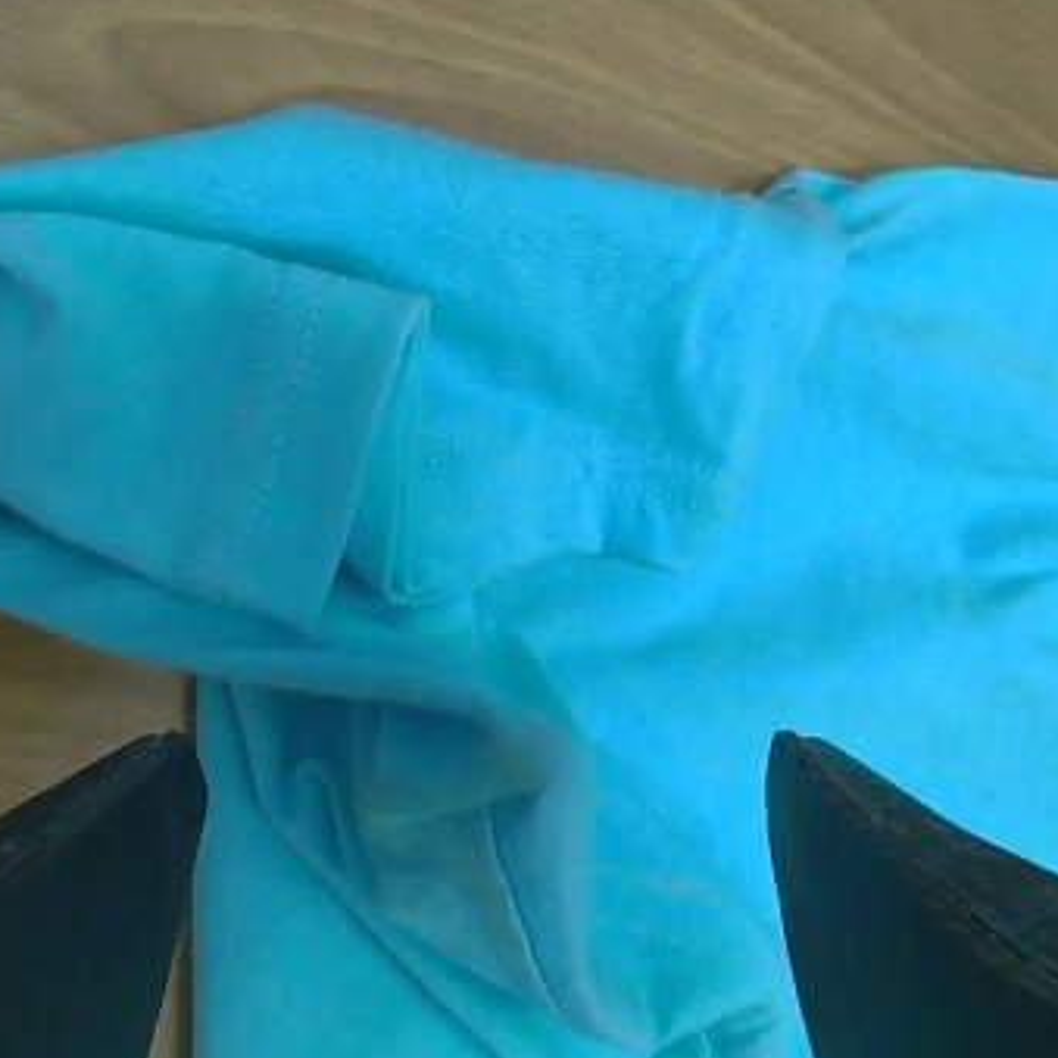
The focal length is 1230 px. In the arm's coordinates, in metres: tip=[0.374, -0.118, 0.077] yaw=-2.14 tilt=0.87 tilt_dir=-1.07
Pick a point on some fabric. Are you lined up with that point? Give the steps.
Fabric: at (525, 485)
Spot straight below the gripper: (409, 722)
Gap right in the image: about 0.030 m
Gap up in the image: about 0.031 m
Image right, in the arm's axes = (cos(yaw), sin(yaw)) = (cos(-2.14), sin(-2.14)) = (-0.539, -0.842)
Image up, in the arm's axes = (-sin(yaw), cos(yaw)) = (0.842, -0.539)
Move = gap right * image right + gap up * image up = 0.030 * (-0.539, -0.842) + 0.031 * (0.842, -0.539) = (0.010, -0.042) m
New position = tip + move = (0.374, -0.118) + (0.010, -0.042) = (0.384, -0.160) m
Distance to move = sqrt(0.010^2 + (-0.042)^2) = 0.043 m
Lined up (within 0.02 m)? 0.043 >= 0.02, so no
